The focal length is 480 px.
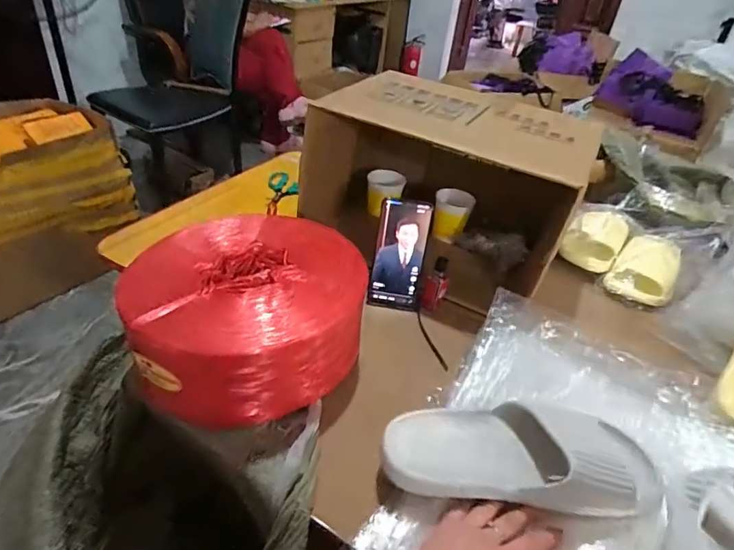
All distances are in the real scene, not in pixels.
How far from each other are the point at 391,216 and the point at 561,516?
433 millimetres

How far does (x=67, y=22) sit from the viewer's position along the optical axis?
216.6 cm

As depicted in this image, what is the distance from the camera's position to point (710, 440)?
1.813 feet

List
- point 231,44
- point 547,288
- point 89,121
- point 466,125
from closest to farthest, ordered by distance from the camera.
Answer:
point 466,125, point 547,288, point 89,121, point 231,44

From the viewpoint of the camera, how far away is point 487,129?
72.0 cm

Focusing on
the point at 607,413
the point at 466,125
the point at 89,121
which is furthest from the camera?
the point at 89,121

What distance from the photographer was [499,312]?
66.0 centimetres

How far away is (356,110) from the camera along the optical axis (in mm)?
691

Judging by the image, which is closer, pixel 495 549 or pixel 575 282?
pixel 495 549

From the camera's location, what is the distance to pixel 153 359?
489 mm

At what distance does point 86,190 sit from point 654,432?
5.334 ft

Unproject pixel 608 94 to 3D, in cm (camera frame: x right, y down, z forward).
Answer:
(122.4, -91.7, 246.8)

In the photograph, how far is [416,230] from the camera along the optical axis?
28.14 inches

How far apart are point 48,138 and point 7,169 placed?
262 mm

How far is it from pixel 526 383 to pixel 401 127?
37.5 cm

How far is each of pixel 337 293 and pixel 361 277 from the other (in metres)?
0.044

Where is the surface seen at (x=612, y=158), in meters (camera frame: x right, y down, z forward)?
(0.579, -0.275, 1.149)

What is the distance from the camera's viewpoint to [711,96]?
2.331 metres

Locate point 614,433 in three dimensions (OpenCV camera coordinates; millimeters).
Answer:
(266, 171, 525)

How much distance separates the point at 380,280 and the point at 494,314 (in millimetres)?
173

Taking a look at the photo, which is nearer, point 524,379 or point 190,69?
point 524,379

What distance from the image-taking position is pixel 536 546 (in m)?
0.443

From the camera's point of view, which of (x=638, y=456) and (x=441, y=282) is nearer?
(x=638, y=456)
